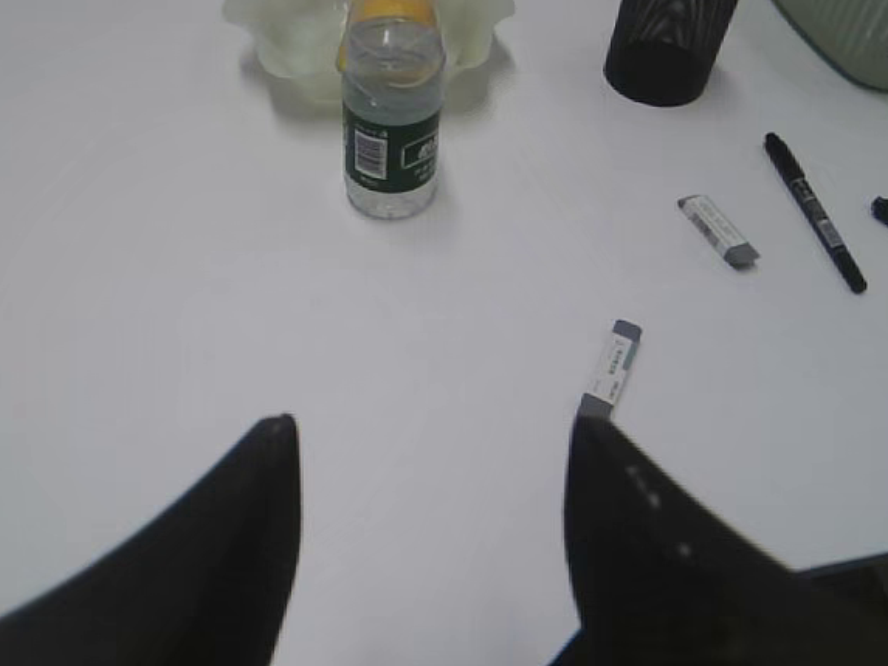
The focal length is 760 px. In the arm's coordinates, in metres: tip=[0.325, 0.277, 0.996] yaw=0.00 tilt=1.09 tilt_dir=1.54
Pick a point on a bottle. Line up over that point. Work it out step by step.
Bottle: at (391, 47)
Spot straight below the gripper: below the picture
Error right in the picture ~ -0.009 m
Error up in the picture ~ 0.301 m
Picture right, in the arm's axes = (cos(yaw), sin(yaw)) = (cos(0.00), sin(0.00)) = (1.000, 0.000)
Picture up, in the arm's axes = (-sin(yaw), cos(yaw)) = (0.000, 1.000)
Move = error right * picture right + error up * picture up = -0.009 * (1.000, 0.000) + 0.301 * (0.000, 1.000) = (-0.009, 0.301) m
New position = tip + move = (0.325, 0.277) + (-0.009, 0.301) = (0.316, 0.578) m
Distance to move = sqrt((-0.009)**2 + 0.301**2) = 0.301 m
Lined up to begin with (within 0.02 m)? 0.301 >= 0.02, so no
